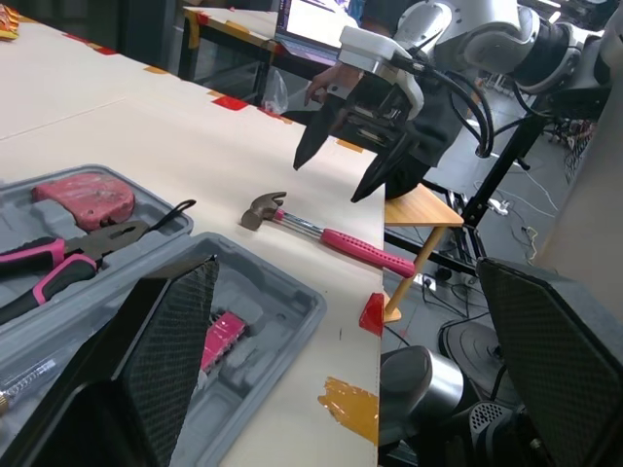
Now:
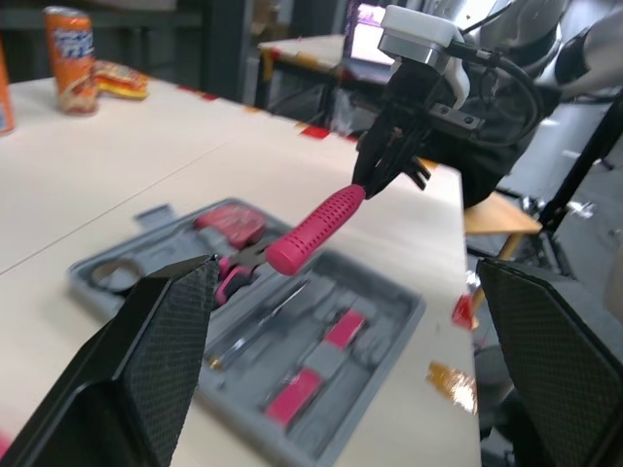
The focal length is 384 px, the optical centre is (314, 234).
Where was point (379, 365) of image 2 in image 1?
[254, 387]
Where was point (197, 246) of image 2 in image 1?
[28, 225]
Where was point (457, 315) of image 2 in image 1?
[365, 318]
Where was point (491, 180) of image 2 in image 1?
[418, 171]
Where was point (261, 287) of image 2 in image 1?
[106, 282]
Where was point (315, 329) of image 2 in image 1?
hidden
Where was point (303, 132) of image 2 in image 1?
[215, 101]
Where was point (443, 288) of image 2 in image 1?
[351, 284]
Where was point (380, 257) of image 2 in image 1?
[281, 246]
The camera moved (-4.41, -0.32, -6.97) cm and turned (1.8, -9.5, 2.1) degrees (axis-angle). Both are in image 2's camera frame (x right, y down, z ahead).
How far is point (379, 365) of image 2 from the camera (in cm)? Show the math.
Match in image 1: (254, 387)
Lens distortion: small
Corrected for the turn = (254, 387) rotated by (-1.8, 9.5, -2.1) degrees = (324, 400)
Disparity in x = 324 - 379 = -55 px
Pixels from centre = 324 - 314 = 10 px
Depth = (focal length * move right - pixels from centre * move ahead) / disparity = (384 * (-4.41) - 10 * (-6.97)) / (-55) = (-1693.44 - (-69.7)) / (-55) = -1623.74 / (-55) = 29.5 cm
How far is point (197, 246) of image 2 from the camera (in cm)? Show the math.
Match in image 1: (28, 225)
Lens distortion: too large to triangulate
Estimated depth ≈ 36.3 cm
